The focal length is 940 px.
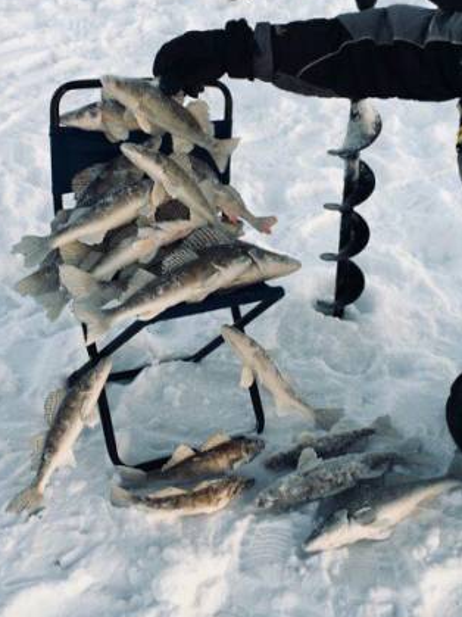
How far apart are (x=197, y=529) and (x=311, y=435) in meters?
0.56

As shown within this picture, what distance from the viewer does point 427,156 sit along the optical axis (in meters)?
5.30

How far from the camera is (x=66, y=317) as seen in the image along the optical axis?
4219 mm

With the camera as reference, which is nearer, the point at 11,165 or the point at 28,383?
the point at 28,383

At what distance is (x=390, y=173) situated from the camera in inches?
202

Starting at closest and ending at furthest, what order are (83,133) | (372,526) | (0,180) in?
1. (372,526)
2. (83,133)
3. (0,180)

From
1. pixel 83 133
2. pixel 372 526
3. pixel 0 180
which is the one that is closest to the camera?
pixel 372 526

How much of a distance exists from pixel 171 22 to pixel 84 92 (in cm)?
83

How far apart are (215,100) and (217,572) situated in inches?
137

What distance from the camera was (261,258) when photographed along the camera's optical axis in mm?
3267

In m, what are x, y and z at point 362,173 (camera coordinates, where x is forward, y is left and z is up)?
(4.08, -0.57, 0.59)

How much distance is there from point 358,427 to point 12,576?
1.37 metres

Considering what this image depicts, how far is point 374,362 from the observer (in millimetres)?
3996

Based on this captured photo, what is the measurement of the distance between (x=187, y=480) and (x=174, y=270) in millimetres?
751

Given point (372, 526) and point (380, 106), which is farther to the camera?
point (380, 106)

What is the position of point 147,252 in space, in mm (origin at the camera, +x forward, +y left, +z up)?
(3280, 286, 193)

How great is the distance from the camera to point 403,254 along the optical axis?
15.1ft

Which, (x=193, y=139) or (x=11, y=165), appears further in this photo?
(x=11, y=165)

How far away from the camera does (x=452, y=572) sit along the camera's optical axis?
307 cm

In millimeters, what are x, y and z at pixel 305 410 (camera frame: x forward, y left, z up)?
(3461, -274, -374)

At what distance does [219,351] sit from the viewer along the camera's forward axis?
408cm

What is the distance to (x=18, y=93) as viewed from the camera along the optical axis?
580 centimetres

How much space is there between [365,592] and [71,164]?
1891 millimetres
